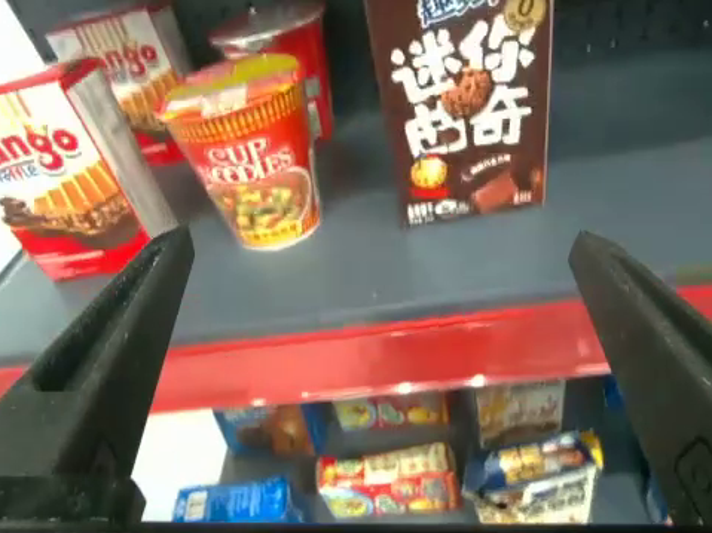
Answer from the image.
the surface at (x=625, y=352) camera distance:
0.100 meters
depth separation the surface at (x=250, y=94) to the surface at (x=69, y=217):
0.047 meters
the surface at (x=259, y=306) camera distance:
0.289 meters
